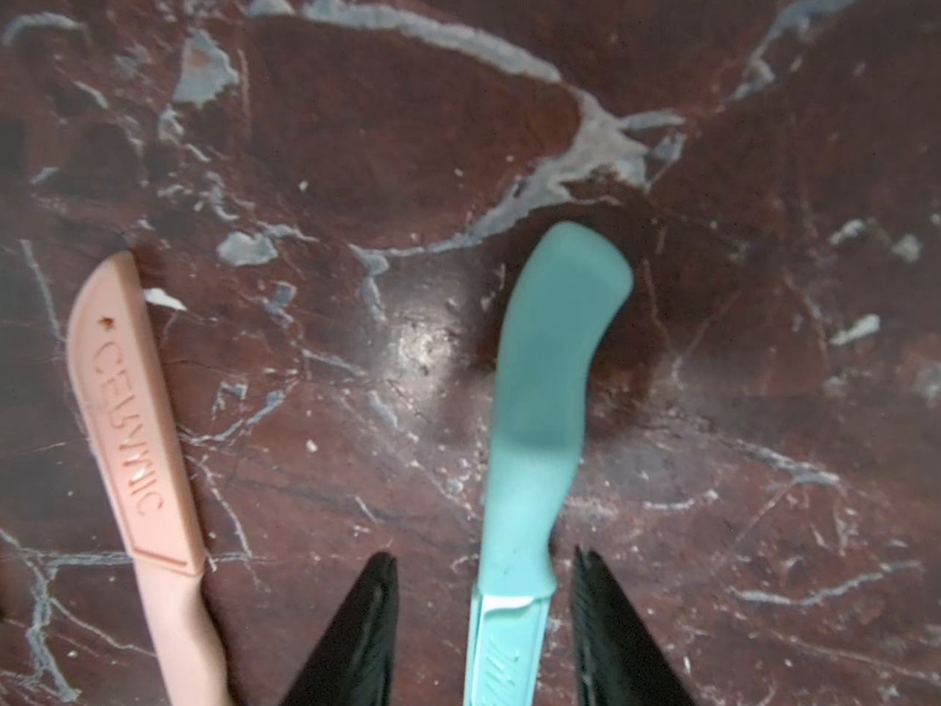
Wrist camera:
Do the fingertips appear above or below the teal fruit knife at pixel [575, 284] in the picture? below
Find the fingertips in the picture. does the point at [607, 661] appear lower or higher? lower
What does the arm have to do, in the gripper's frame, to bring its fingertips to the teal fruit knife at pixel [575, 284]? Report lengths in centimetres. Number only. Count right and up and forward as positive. [1.6, 5.0, 1.7]
